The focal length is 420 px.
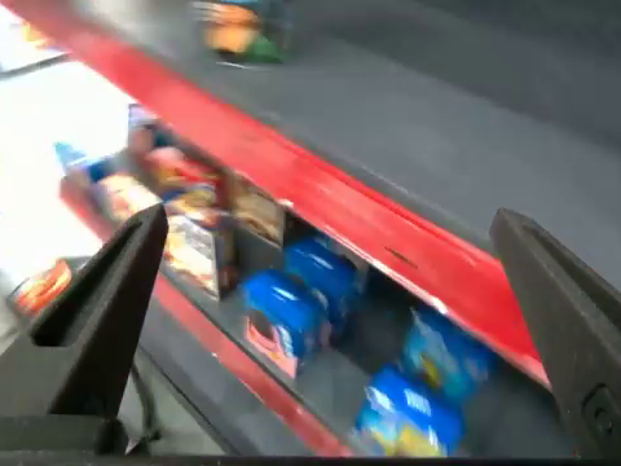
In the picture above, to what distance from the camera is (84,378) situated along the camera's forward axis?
0.243 feet

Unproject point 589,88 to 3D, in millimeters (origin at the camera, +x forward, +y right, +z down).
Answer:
(326, 214, -111)

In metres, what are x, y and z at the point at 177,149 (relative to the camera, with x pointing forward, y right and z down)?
(0.713, -0.225, -0.142)

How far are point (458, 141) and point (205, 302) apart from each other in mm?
418

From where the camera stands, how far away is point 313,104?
0.29 meters

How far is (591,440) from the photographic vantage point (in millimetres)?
81

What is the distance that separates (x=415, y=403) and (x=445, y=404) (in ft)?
0.10

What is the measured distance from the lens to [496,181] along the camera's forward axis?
0.25 metres

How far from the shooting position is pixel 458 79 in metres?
0.32

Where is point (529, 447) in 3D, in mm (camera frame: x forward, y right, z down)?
(483, 250, 244)

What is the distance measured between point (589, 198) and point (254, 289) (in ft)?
1.15

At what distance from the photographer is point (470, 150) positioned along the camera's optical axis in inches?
10.43

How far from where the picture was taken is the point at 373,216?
0.766ft

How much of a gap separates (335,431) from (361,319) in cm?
15.1

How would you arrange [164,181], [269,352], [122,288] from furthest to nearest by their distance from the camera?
[164,181]
[269,352]
[122,288]

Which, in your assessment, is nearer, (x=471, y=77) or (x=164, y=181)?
(x=471, y=77)

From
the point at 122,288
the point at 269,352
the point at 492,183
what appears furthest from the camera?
the point at 269,352

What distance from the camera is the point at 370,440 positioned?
457 mm

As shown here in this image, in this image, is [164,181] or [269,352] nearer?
[269,352]

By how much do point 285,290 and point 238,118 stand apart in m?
0.26

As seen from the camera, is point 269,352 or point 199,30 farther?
point 269,352

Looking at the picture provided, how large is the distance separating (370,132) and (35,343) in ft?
0.76

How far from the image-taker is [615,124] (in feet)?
0.97
